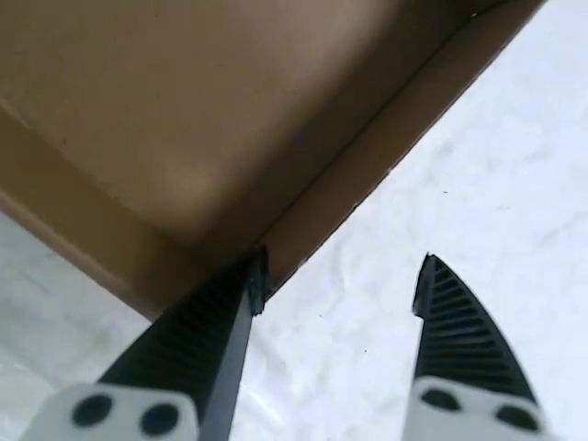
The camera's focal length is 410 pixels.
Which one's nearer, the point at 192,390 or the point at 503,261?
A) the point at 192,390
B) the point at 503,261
A
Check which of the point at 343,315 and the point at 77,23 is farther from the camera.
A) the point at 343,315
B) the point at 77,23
A
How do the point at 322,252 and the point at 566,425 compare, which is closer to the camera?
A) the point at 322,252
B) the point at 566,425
A
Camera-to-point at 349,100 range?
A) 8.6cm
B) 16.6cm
B
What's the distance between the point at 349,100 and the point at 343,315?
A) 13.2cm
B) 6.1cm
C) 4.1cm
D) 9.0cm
D
